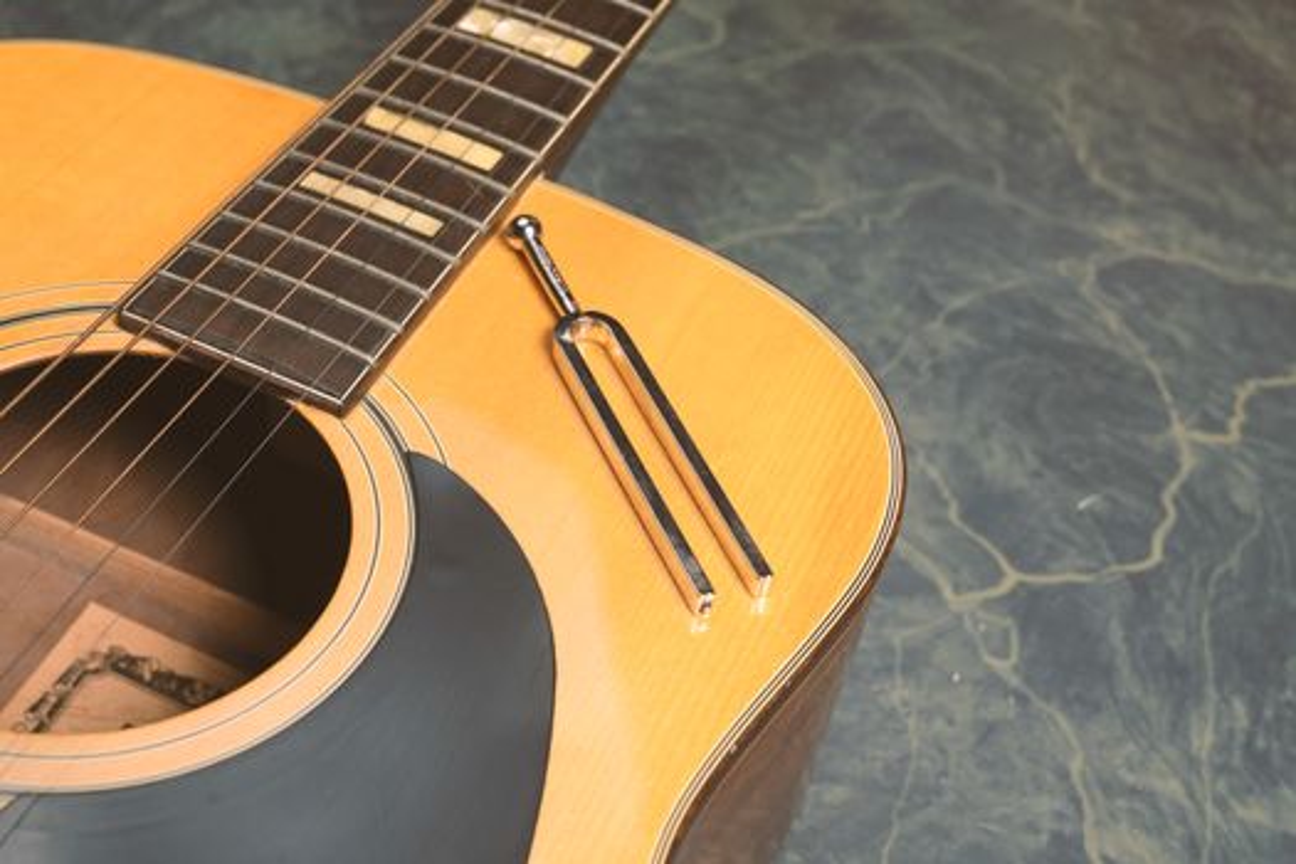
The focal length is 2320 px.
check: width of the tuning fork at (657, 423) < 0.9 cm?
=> no
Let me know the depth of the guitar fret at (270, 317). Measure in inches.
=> 21.3 in
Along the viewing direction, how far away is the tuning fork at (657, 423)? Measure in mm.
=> 539 mm
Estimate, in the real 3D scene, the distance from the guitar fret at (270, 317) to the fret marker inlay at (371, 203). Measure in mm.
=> 44 mm
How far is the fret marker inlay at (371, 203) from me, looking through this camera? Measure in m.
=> 0.566 m
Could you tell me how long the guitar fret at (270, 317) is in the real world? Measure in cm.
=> 5.5 cm
